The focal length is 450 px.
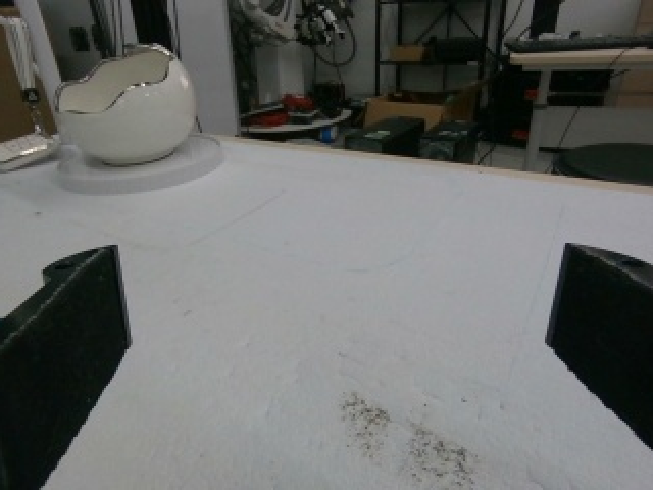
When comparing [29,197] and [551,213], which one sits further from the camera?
[29,197]

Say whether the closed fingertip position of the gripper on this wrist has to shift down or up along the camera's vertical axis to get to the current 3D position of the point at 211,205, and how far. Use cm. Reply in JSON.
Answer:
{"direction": "up", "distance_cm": 3.9}

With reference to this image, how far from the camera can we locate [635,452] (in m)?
0.151

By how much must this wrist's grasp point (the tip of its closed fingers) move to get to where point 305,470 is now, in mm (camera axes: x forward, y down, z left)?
(32, 68, 6)

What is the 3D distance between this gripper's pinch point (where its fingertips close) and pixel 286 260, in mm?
159

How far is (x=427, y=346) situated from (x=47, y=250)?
0.854 feet

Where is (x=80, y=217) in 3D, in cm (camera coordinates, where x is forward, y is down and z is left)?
(34.4, -2.2, 20.0)

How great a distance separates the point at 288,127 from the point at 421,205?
8.857 ft

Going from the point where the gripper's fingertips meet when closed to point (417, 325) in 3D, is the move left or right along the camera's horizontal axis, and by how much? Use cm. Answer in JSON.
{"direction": "right", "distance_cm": 4.3}

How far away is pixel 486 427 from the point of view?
16.0cm

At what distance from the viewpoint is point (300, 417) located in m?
0.164

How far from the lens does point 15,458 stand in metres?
0.057

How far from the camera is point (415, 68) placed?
2.907 metres

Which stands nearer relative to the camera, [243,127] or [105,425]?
[105,425]

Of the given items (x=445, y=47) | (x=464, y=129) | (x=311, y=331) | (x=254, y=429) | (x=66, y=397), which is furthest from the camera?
(x=445, y=47)

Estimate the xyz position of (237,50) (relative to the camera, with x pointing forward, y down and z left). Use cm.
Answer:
(281.4, -125.8, 57.5)

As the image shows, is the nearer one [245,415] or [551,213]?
[245,415]

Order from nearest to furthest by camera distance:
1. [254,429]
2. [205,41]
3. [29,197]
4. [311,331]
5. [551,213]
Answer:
[254,429], [311,331], [551,213], [29,197], [205,41]

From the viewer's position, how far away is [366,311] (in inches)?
8.72

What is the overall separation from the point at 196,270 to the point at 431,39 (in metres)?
2.853

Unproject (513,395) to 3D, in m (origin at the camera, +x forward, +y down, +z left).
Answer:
(0.173, 0.057, -0.070)

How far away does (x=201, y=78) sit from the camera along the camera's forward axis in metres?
2.192

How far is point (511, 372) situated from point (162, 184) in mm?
327

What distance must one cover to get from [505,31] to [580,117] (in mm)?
1368

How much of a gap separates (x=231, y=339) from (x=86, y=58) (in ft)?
8.058

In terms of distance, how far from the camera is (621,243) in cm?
27.5

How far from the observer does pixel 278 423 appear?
16.2 centimetres
